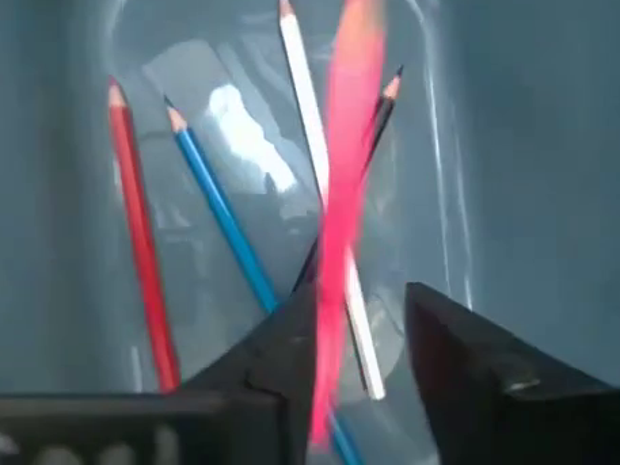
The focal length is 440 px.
Getting the TCP in line with the black pencil at (385, 105) takes two centimetres to the right and four centimetres up.
The approach depth from the fingertips to the black pencil at (385, 105) is about ten centimetres.
